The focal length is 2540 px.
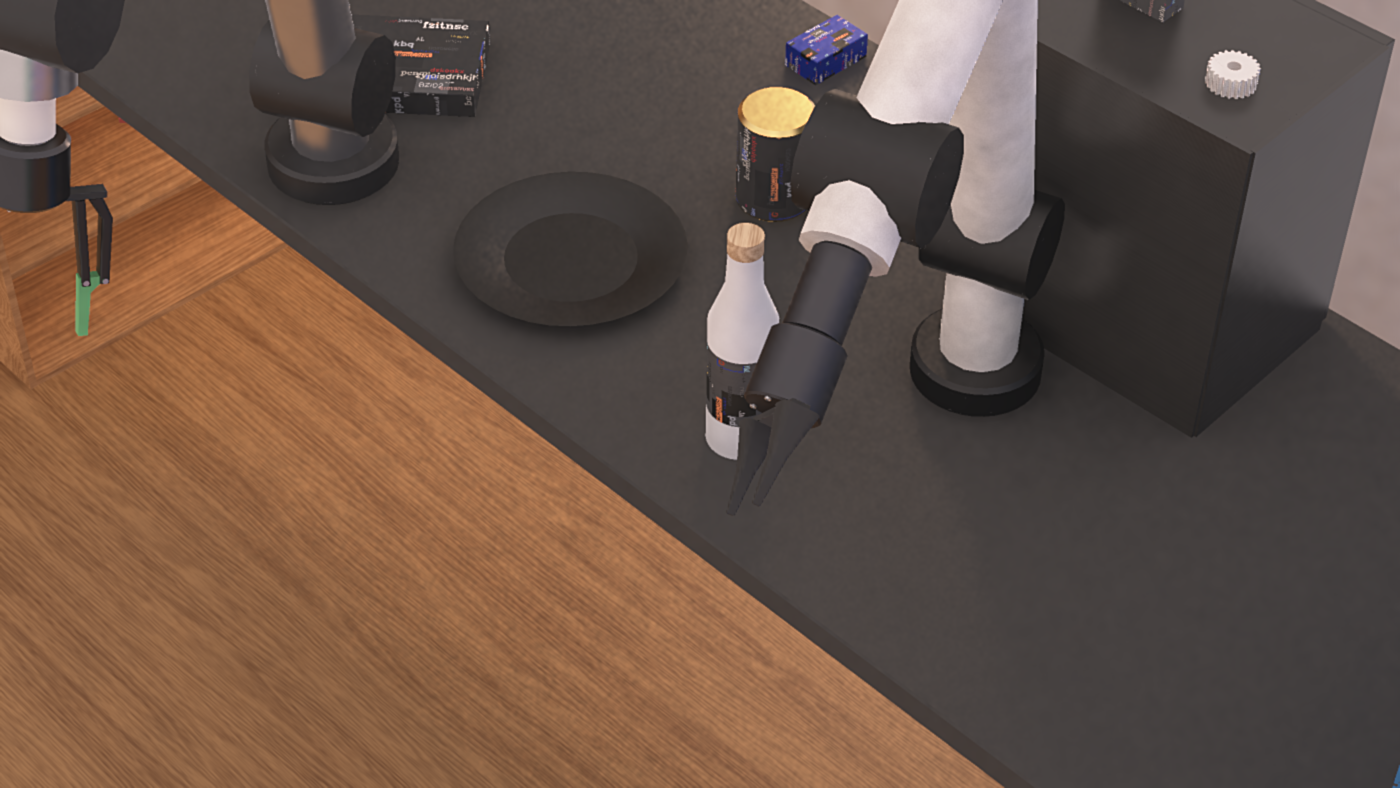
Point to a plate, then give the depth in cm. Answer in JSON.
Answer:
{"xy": [570, 248], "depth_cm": 238.7}

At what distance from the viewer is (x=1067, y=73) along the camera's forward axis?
2097 mm

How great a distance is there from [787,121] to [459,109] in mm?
364

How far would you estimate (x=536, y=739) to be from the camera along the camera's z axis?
115.56 inches

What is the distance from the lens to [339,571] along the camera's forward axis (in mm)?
3116

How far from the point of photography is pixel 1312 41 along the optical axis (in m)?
2.105

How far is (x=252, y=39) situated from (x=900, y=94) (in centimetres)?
103.1

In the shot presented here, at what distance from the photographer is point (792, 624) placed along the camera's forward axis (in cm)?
209.8

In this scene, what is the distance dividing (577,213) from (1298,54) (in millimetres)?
702

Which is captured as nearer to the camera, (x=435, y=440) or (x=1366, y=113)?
(x=1366, y=113)

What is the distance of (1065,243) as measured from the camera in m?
2.207

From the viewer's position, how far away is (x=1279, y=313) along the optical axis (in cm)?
222.2

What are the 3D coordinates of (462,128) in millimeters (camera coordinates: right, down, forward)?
(-236, -263, 2520)

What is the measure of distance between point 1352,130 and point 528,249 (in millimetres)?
758

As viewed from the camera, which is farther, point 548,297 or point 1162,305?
point 548,297

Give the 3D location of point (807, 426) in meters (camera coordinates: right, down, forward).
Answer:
(0.073, 0.022, 1.730)

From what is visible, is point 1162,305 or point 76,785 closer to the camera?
point 1162,305

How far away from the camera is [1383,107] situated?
104.49 inches

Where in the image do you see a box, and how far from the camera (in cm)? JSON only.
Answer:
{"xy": [826, 49], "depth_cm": 256.9}
